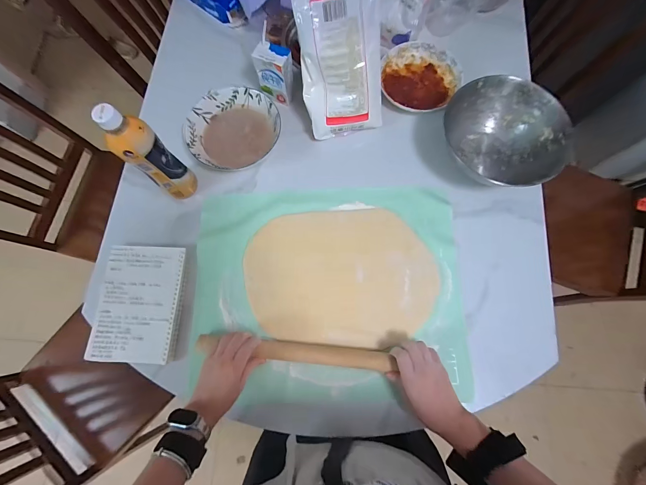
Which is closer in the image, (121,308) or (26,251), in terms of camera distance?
(121,308)

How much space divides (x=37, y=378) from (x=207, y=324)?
0.657 meters

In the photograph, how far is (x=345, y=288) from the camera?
21.09 inches

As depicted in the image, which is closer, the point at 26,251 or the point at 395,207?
the point at 395,207

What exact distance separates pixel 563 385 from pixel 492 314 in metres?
0.871

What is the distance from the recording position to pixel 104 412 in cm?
84.9

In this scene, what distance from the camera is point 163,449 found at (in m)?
0.351

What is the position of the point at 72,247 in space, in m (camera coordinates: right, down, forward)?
(-0.827, 0.015, 0.952)

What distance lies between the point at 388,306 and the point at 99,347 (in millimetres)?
501

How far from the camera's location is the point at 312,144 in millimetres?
587

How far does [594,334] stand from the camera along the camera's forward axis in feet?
3.314

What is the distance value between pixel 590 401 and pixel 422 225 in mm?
1033

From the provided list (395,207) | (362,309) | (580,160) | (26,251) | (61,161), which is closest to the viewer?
(362,309)

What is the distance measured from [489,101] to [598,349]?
1.017 metres

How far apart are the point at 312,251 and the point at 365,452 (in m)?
0.323

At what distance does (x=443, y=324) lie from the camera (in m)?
0.506

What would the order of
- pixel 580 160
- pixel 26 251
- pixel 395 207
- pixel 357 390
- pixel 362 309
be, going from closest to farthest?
pixel 357 390
pixel 362 309
pixel 395 207
pixel 580 160
pixel 26 251

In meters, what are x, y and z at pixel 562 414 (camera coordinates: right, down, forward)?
(0.852, 0.612, 1.029)

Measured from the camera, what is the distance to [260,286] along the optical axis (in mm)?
532

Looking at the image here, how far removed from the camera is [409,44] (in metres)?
0.609

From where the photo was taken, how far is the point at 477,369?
481 millimetres

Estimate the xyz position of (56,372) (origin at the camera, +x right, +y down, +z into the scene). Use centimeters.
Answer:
(-72.5, 35.5, 78.6)

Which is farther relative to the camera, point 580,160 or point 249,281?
point 580,160
